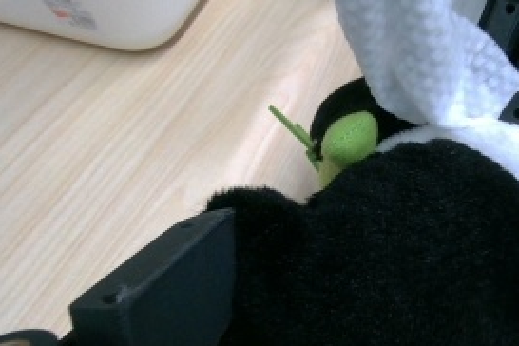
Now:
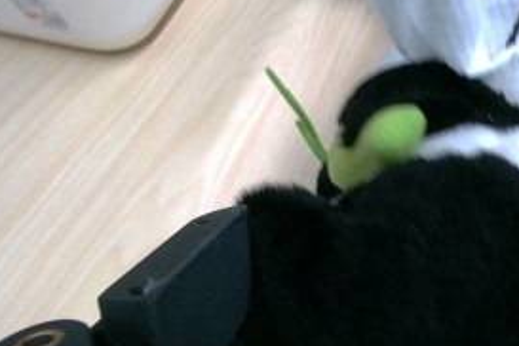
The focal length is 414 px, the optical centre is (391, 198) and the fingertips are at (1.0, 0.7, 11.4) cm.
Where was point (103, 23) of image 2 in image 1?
[130, 24]
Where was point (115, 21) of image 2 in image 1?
[141, 23]
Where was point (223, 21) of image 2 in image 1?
[246, 25]
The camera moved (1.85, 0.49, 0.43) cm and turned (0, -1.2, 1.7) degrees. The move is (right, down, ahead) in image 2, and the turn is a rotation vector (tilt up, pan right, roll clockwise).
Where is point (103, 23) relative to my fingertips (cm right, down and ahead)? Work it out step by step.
Match in image 1: (130, 24)
Lens distortion: small
With the camera's turn undone = (130, 24) rotated by (0, 1.2, -1.7) degrees = (137, 34)
Shift in x = 137 - 103 = 34 px
Pixels from centre = 137 - 391 = -254 px
Depth = (focal length × move right - pixels from centre × move ahead) / shift = (414 × 1.85 - (-254) × 0.43) / 34 = (765.9 - (-109.22)) / 34 = 875.12 / 34 = 25.7 cm
Right of the camera ≈ -18.1 cm
Down from the camera ≈ -11.0 cm
Offset = (right, down, depth) - fingertips = (-18.1, -11.0, 25.7) - (1.0, 0.7, 11.4) = (-19.1, -11.7, 14.3) cm
Between the fingers? no
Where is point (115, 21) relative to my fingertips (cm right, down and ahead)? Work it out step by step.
Match in image 1: (141, 23)
Lens distortion: small
With the camera's turn undone = (141, 23) rotated by (0, 1.2, -1.7) degrees = (148, 32)
Shift in x = 148 - 115 = 33 px
Pixels from centre = 148 - 391 = -243 px
Depth = (focal length × move right - pixels from centre × move ahead) / shift = (414 × 1.85 - (-243) × 0.43) / 33 = (765.9 - (-104.49)) / 33 = 870.39 / 33 = 26.4 cm
Right of the camera ≈ -17.9 cm
Down from the camera ≈ -11.4 cm
Offset = (right, down, depth) - fingertips = (-17.9, -11.4, 26.4) - (1.0, 0.7, 11.4) = (-18.9, -12.1, 15.0) cm
Between the fingers? no
